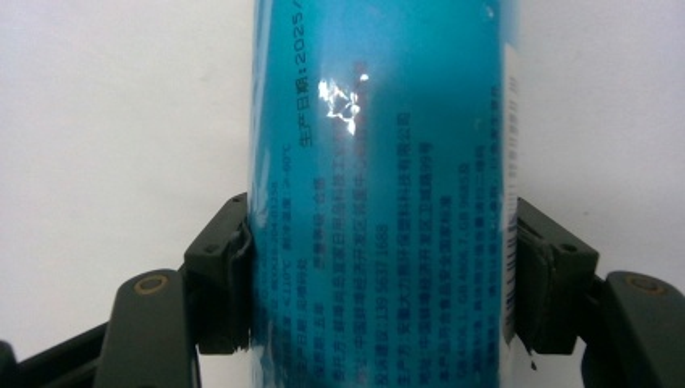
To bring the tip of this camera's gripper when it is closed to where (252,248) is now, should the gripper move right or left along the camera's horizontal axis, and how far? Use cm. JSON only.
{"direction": "left", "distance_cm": 2.8}

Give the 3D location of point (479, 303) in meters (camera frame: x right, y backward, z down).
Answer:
(0.024, -0.060, 0.019)

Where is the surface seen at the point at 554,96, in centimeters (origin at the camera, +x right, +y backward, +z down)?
(7.0, -11.4, -3.2)

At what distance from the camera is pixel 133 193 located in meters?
0.152

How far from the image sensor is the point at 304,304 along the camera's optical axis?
0.063m

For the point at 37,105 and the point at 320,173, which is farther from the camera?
the point at 37,105

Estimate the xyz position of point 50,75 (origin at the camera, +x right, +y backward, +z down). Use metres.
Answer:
(-0.134, -0.160, -0.054)

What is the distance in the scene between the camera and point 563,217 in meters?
0.116

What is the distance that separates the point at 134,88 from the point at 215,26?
0.045 metres

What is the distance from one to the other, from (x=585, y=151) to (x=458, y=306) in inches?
3.40

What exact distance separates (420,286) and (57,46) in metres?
0.192

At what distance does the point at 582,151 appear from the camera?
0.372 ft

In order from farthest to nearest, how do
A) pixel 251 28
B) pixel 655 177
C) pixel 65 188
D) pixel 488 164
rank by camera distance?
1. pixel 65 188
2. pixel 251 28
3. pixel 655 177
4. pixel 488 164

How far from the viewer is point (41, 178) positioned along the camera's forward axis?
0.539 ft

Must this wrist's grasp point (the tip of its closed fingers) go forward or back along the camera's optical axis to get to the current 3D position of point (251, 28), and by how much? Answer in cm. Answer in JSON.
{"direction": "forward", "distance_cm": 2.3}

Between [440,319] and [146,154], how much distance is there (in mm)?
140

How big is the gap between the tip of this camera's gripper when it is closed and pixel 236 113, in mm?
68

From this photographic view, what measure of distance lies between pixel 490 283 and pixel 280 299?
3.8cm

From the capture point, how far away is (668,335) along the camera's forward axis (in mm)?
52

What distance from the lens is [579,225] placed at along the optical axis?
11.5 centimetres

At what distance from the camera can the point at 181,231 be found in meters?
0.147

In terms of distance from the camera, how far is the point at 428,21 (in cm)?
5.5

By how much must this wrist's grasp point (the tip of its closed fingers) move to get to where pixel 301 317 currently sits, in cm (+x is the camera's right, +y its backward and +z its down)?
(-1.6, 4.9, 1.6)

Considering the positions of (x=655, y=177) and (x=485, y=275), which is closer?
(x=485, y=275)

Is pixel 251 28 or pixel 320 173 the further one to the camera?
pixel 251 28

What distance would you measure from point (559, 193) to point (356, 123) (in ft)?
0.300

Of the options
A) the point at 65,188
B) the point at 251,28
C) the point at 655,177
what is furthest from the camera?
the point at 65,188
